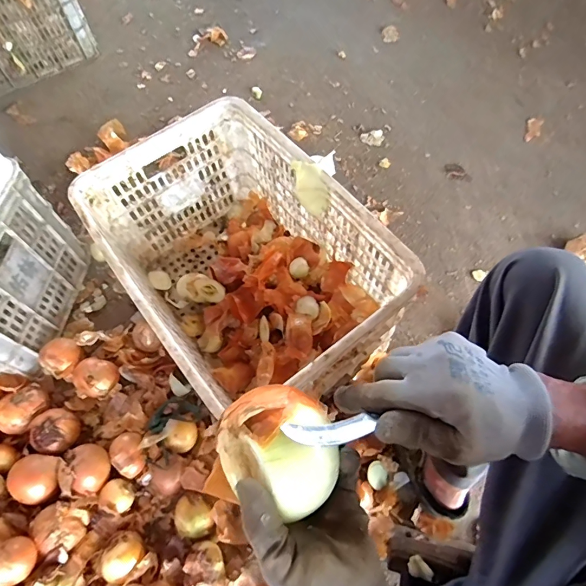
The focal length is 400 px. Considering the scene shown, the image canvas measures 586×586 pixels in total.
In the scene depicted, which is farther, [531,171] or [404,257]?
[531,171]

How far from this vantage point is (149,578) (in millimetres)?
640

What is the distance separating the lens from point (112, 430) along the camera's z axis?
0.75 meters

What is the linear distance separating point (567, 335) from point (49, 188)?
1143 millimetres

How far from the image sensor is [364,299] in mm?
754

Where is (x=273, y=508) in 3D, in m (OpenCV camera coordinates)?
(-0.013, 0.144, 0.267)

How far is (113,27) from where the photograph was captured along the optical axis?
1282mm

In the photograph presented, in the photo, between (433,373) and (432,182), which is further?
(432,182)

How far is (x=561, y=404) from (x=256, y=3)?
4.867ft

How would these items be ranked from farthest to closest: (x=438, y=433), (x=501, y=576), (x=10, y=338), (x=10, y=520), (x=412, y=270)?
(x=10, y=338)
(x=10, y=520)
(x=412, y=270)
(x=501, y=576)
(x=438, y=433)

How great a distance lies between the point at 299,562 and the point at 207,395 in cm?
27.4

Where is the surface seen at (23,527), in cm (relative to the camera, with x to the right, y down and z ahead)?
(-43.7, 38.0, 64.8)

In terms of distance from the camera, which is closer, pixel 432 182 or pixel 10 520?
pixel 10 520

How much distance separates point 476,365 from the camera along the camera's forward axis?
292 mm

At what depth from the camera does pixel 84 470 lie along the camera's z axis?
67.0 centimetres

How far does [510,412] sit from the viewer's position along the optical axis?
0.28 metres

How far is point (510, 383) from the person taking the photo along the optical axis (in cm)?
29.4

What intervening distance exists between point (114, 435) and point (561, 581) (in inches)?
27.68

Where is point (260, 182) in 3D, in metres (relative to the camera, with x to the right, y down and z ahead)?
(-0.071, -0.243, 0.881)

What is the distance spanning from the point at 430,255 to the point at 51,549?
887 mm

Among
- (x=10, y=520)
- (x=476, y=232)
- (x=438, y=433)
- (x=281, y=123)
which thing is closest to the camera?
(x=438, y=433)

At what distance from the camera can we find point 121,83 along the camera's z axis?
1.18m

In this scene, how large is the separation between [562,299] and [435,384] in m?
0.22
